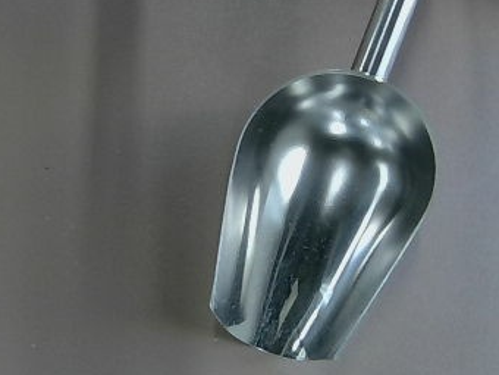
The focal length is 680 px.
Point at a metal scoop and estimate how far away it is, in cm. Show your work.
Location: (330, 183)
Endpoints: (278, 90), (431, 151)
Size in pixels = sqrt((431 - 278)**2 + (151 - 90)**2) = 165 px
True size ~ 7.9 cm
Distance = focal length * true size / size in pixels = 680 * 7.9 / 165 = 32.6 cm
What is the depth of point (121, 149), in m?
0.377
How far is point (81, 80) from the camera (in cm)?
38.2
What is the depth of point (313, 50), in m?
0.377
